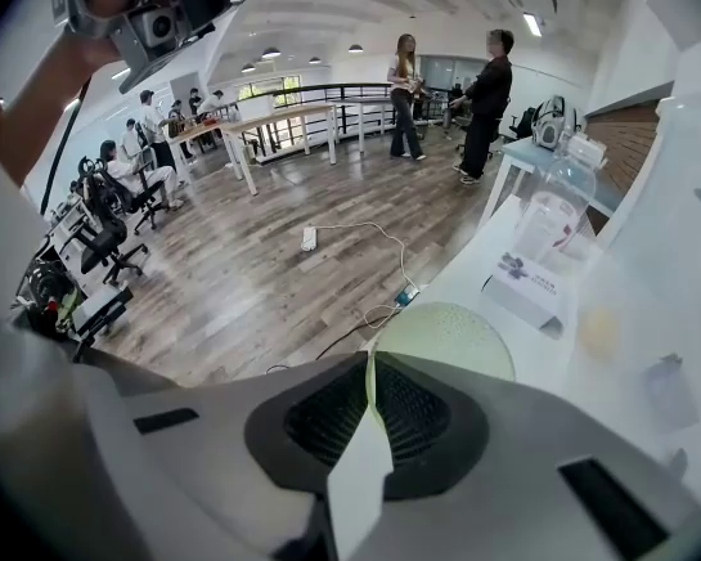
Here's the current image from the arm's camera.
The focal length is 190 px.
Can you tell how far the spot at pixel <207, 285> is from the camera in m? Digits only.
1.21
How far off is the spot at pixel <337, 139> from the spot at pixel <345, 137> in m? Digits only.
0.17
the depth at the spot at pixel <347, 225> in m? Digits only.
1.44
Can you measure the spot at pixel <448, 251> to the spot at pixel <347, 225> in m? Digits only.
0.77
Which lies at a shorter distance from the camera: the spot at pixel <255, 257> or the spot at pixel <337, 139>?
spot at pixel <255, 257>
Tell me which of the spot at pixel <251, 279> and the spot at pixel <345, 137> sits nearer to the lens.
spot at pixel <251, 279>
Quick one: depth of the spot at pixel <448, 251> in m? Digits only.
1.24
